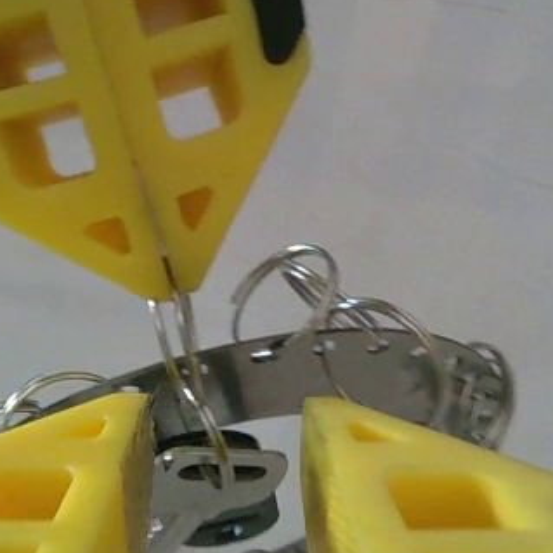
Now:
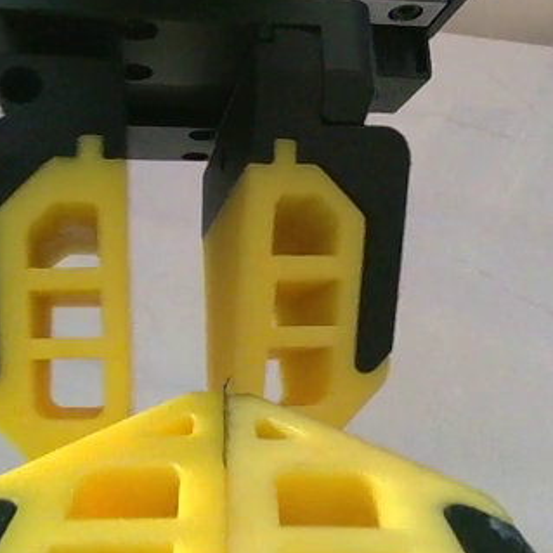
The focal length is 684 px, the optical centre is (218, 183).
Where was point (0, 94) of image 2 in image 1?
moved
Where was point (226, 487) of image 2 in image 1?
on the gripper
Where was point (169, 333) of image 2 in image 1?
hidden
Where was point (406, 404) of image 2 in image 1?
[399, 305]
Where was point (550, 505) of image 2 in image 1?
out of view
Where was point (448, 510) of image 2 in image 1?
on the gripper
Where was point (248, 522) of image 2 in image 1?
on the gripper
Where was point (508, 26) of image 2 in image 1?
out of view
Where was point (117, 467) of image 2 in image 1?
on the gripper
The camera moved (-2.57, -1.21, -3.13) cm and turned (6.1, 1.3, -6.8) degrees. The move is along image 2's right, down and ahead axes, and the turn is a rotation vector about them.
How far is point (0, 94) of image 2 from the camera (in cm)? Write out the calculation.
Match in image 1: it moved, so can't triangulate
Depth: about 10.6 cm
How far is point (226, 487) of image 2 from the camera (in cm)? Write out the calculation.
Match in image 1: it moves with the camera, so can't triangulate
Depth: about 6.7 cm
